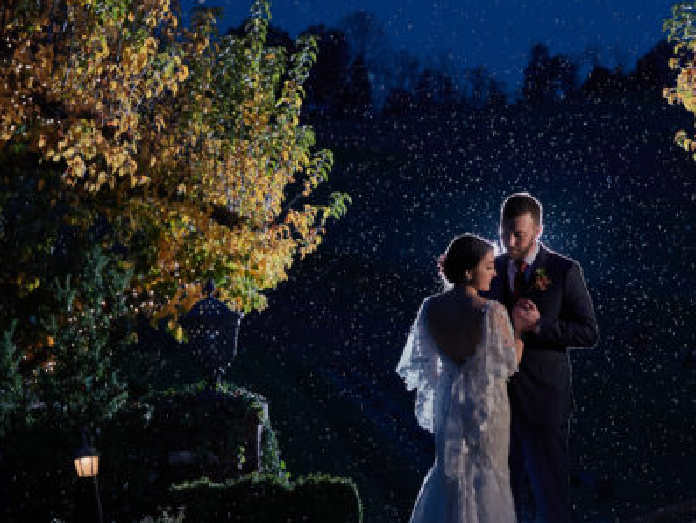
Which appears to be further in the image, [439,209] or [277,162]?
[439,209]

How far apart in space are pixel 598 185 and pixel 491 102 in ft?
49.1

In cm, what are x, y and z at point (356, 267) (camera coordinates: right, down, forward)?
(31, 20, 5409)

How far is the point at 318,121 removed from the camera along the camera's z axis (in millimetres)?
76006

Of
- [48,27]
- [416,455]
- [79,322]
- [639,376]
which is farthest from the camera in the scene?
[639,376]

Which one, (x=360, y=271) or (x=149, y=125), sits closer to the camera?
(x=149, y=125)

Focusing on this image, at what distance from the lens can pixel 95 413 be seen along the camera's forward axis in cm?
1261

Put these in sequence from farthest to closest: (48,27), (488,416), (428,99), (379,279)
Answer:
(428,99) → (379,279) → (48,27) → (488,416)

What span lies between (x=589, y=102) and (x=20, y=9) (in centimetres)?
6190

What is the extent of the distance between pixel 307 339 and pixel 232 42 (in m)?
25.8

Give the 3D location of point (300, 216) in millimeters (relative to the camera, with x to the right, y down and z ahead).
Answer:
(-513, -495, 17809)

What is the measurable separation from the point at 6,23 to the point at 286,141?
3.89 m

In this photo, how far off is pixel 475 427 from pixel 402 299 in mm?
41168

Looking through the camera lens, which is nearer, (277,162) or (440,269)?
(440,269)

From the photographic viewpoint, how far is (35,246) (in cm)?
1677

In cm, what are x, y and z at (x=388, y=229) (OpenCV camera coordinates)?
(149, -120, 5929)

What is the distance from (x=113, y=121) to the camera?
1601cm

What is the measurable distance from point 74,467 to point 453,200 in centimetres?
5169

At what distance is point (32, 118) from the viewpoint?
15692mm

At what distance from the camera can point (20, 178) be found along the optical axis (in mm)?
16845

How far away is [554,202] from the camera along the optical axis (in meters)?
63.7

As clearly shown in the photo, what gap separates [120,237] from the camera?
17.1 m

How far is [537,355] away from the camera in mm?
8631
